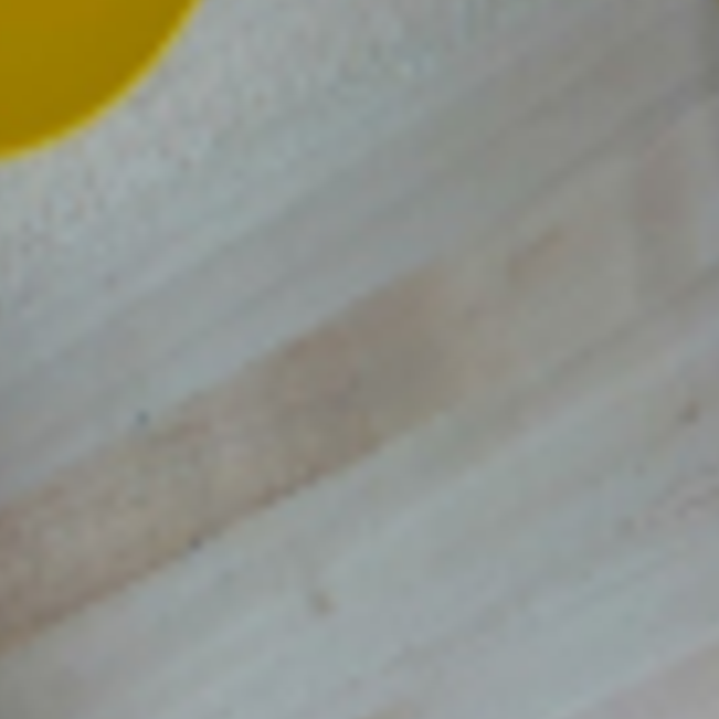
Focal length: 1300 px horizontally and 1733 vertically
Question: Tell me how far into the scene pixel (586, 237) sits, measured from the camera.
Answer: About 32.3 centimeters

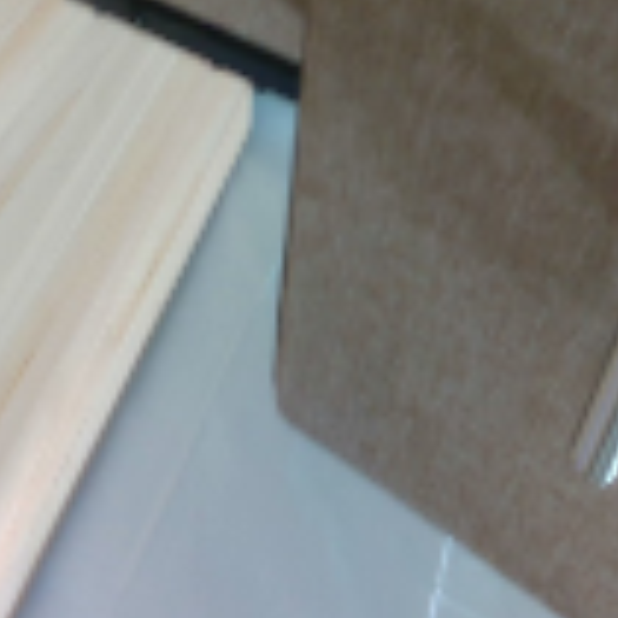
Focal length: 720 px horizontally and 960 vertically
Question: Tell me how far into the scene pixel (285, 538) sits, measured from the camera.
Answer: About 62.1 centimeters

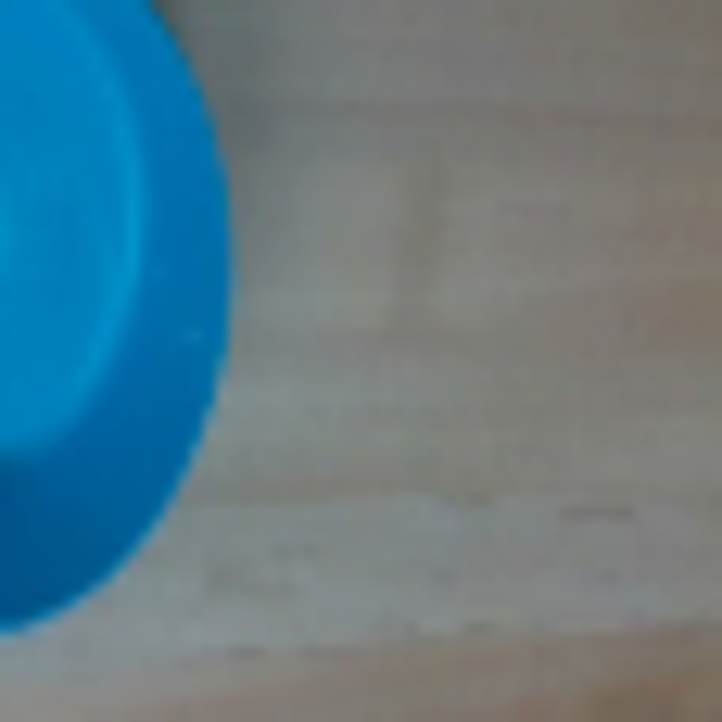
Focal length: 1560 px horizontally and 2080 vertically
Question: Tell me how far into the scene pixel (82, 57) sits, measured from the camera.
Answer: About 39.1 centimeters

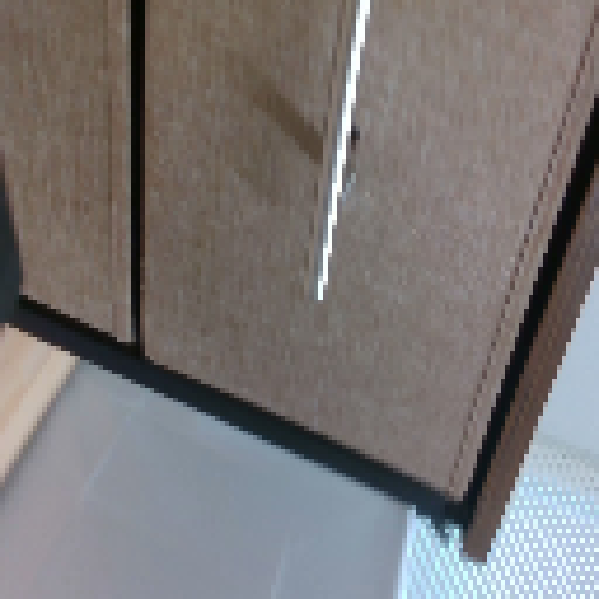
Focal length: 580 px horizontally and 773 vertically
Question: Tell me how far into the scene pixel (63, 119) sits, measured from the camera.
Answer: About 30.5 centimeters

